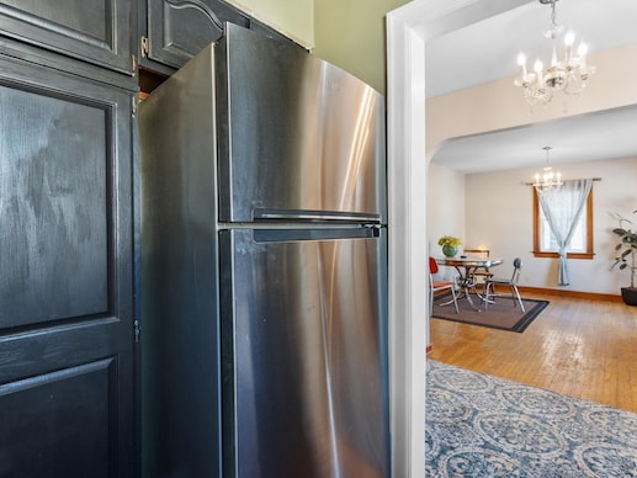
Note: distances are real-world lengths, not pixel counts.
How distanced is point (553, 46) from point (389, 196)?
7.95ft

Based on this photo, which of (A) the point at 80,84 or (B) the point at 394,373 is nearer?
(A) the point at 80,84

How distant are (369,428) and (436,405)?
64.4 inches

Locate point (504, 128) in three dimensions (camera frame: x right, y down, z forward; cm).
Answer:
(177, -106, 329)

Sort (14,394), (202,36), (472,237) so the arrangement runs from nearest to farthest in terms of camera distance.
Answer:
1. (14,394)
2. (202,36)
3. (472,237)

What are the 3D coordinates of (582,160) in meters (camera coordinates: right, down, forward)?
(5.01, -1.50, 6.63)

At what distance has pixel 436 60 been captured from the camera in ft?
9.70

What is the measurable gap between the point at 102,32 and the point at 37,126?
0.37 meters

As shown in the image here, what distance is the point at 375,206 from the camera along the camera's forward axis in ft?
4.28

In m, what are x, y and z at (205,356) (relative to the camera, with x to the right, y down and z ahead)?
(-0.30, 0.31, 0.90)

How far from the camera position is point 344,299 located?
3.67 feet

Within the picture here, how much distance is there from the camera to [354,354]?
3.80 ft

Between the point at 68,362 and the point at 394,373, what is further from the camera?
the point at 394,373

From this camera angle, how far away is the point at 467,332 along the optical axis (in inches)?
176

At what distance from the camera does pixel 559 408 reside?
8.41 ft

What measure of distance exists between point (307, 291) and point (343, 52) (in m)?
1.25

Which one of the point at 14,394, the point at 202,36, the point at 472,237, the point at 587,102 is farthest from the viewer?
the point at 472,237

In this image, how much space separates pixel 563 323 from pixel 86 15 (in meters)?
5.99

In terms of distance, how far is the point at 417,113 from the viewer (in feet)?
4.63

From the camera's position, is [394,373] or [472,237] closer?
[394,373]

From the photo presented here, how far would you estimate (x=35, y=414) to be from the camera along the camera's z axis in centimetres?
94

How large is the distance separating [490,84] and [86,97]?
11.5 feet

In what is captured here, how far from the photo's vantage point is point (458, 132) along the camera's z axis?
11.6 ft
